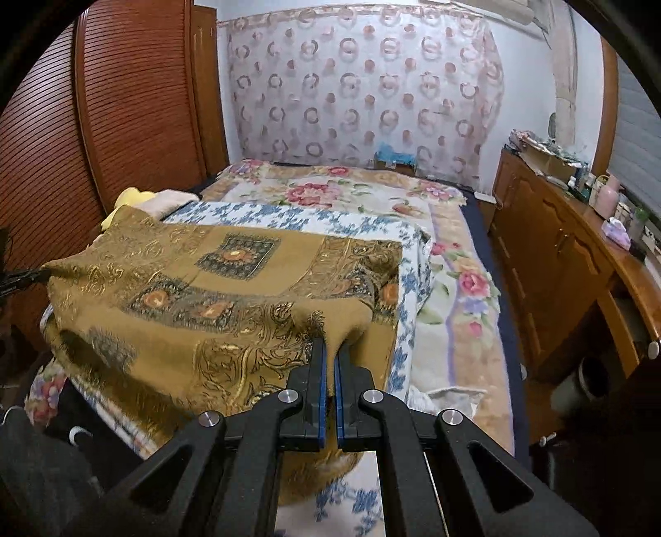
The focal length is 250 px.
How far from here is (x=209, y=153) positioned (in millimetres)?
1412

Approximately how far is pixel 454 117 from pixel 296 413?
85.37 inches

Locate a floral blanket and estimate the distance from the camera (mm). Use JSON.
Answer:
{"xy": [455, 289], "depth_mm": 723}

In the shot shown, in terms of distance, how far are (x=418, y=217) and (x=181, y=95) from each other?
4.637 ft

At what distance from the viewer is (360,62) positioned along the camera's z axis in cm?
145.9

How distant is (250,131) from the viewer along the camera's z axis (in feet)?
6.769

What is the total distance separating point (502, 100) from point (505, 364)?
198.5 cm

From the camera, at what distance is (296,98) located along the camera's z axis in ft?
5.804

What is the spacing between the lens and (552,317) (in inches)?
34.22

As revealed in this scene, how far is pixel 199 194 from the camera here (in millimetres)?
1168

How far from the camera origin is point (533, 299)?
1074mm

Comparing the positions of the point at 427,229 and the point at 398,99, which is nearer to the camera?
the point at 427,229

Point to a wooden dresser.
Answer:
[558,256]

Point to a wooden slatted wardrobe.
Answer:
(124, 103)

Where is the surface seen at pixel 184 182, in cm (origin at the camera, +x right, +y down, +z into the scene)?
(-84.7, -56.5, 124.6)

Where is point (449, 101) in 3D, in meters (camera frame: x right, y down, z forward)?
(0.894, -1.355, 1.464)

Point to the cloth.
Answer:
(198, 289)

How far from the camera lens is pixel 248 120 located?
1989mm

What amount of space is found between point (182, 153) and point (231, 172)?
348mm

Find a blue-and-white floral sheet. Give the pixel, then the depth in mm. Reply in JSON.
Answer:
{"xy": [289, 217], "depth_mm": 486}

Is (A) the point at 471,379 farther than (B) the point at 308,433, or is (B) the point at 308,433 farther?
(A) the point at 471,379

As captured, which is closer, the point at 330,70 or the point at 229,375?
the point at 229,375
